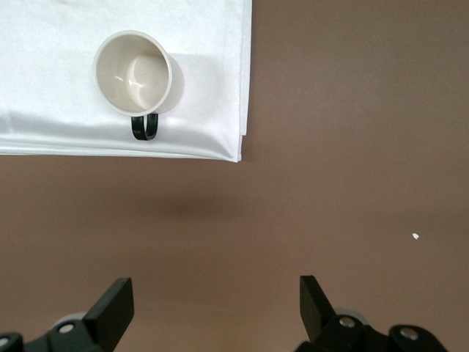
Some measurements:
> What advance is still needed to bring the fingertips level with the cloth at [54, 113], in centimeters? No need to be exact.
I'd say 28 centimeters.
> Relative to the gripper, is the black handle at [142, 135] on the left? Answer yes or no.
yes
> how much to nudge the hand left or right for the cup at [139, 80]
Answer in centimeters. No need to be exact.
From here, 13 centimeters to the left.
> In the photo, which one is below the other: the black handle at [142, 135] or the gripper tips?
In the photo, the gripper tips are below the black handle at [142, 135].
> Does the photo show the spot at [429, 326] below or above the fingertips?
In the photo, the spot at [429, 326] is below the fingertips.
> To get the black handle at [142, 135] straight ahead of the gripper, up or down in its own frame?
Move the gripper up.
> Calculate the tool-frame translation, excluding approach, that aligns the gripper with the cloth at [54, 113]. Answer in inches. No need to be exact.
Move the gripper 10 inches to the left and 5 inches up.
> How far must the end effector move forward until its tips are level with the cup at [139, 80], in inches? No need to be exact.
11 inches more.
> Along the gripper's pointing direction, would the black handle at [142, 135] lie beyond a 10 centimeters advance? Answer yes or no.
yes
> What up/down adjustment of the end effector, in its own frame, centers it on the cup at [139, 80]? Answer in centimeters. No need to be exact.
The up/down offset of the cup at [139, 80] from the tool axis, in the gripper's own frame, is 17 centimeters up.
